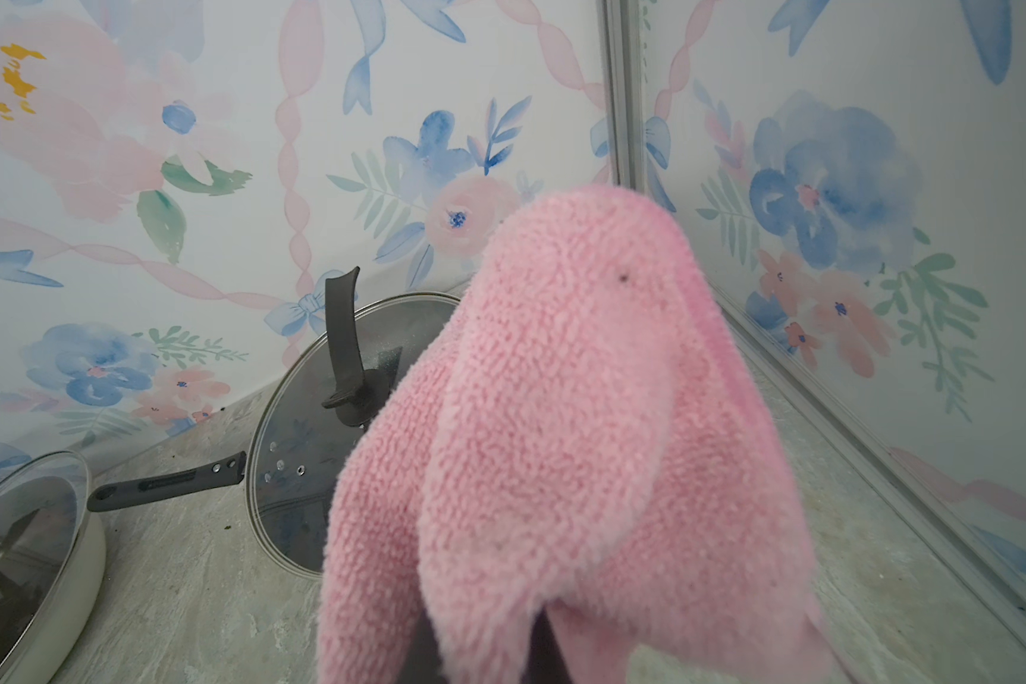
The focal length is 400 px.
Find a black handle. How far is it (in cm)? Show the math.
Position in the image: (222, 473)
Edges: (87, 505), (245, 466)
Apparent size = √((245 − 87)² + (505 − 466)²) = 163 px
Physical size ≈ 17.4 cm
Distance = focal length × physical size ÷ apparent size = 400 × 17.4 ÷ 163 = 42.7 cm
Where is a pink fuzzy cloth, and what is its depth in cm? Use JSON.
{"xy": [567, 473], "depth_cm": 7.1}
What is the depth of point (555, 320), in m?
0.075
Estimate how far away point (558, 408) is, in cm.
7.3
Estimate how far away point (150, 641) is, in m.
0.463
